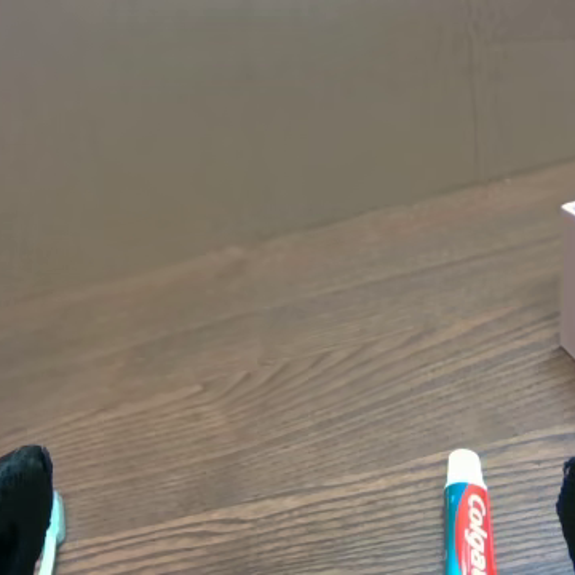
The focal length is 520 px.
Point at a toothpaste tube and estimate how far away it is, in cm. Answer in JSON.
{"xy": [465, 495], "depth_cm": 24.6}
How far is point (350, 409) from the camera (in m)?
0.344
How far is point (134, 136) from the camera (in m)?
0.544
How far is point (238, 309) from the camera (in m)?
0.494
